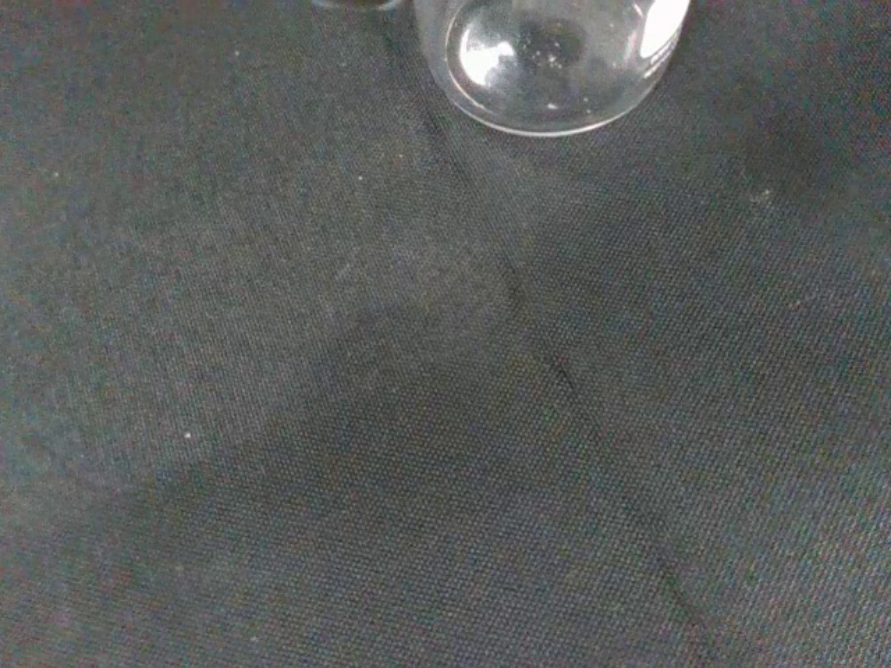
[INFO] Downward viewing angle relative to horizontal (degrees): 65
